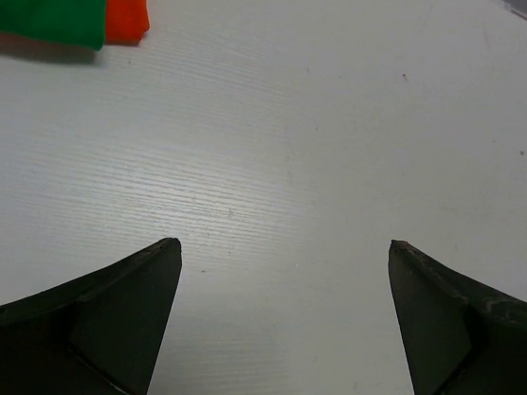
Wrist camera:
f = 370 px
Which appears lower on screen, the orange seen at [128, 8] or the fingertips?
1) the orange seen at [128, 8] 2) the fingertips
2
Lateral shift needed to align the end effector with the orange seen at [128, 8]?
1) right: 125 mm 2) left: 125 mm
2
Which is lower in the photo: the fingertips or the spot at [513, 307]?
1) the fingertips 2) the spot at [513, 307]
2
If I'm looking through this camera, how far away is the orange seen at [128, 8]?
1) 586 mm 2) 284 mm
2
